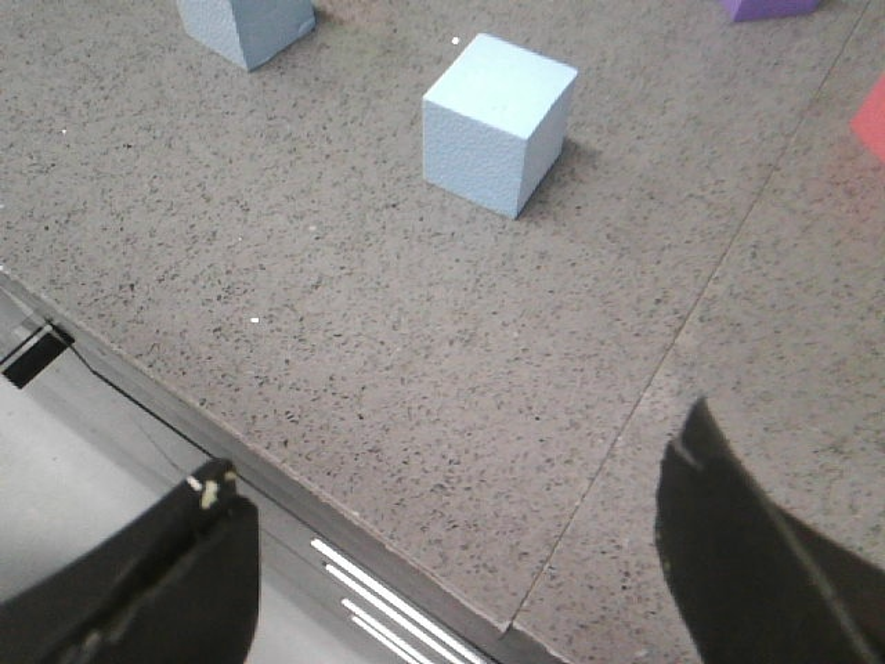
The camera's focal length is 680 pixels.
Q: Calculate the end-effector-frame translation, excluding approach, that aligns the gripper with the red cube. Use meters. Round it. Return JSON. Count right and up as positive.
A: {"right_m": 0.25, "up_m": 0.03}
